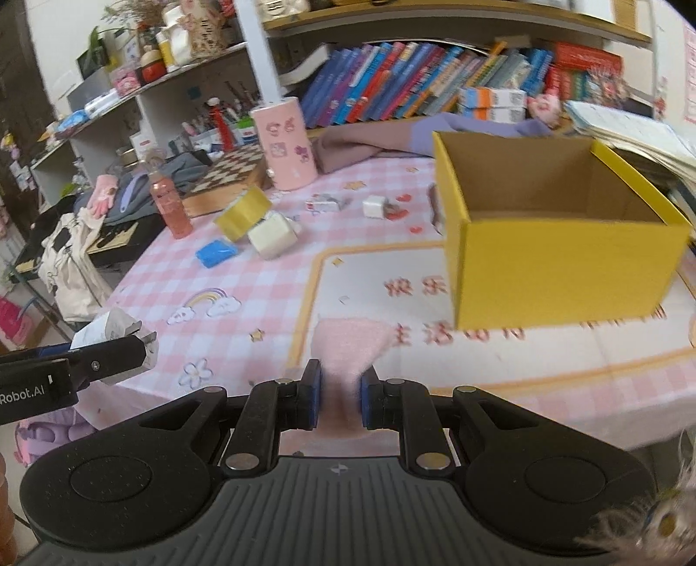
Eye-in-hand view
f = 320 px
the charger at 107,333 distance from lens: 15 cm.
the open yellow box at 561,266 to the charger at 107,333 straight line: 31 cm.
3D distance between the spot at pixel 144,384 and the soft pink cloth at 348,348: 29 cm.
